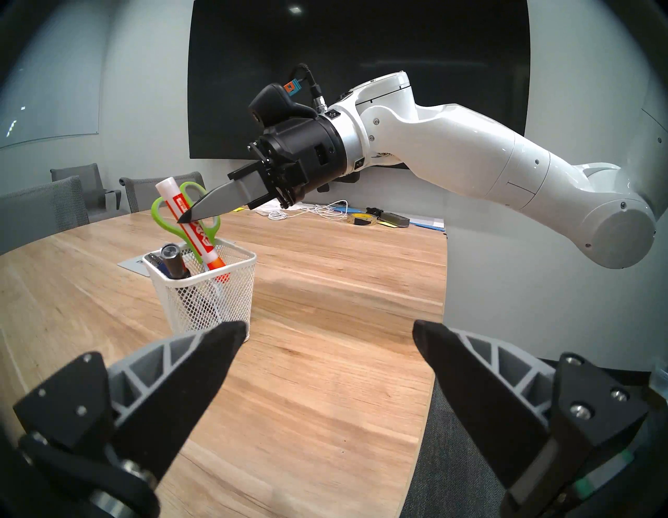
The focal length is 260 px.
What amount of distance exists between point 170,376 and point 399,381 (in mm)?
249

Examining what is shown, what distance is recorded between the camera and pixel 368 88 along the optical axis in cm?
26.5

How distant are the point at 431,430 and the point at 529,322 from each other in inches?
28.29

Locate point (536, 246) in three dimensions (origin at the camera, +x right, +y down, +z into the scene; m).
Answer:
(0.918, -0.048, 1.042)

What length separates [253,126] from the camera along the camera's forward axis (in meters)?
1.199

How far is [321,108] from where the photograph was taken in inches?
10.39

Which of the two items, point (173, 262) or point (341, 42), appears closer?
point (173, 262)

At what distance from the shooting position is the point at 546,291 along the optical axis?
3.545ft

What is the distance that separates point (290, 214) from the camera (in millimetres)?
1027

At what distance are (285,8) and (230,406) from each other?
1.465 meters

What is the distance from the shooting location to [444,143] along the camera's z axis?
0.255 meters

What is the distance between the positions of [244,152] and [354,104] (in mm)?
1171

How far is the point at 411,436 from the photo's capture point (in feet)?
0.658

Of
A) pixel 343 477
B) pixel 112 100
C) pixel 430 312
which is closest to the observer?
pixel 343 477

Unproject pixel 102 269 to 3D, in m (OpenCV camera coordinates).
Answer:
(-0.464, 0.024, 0.446)

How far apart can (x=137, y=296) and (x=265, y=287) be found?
207mm

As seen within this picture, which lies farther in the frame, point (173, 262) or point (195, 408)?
point (173, 262)

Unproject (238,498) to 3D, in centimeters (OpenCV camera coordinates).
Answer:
(-6.5, 16.7, 14.3)

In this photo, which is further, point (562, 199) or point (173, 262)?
point (562, 199)

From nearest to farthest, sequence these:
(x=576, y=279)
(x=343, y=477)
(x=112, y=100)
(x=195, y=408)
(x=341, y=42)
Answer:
(x=195, y=408) → (x=343, y=477) → (x=341, y=42) → (x=576, y=279) → (x=112, y=100)

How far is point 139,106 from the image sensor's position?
5.103 ft

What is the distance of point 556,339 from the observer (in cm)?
112.1

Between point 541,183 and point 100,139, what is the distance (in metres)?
2.942
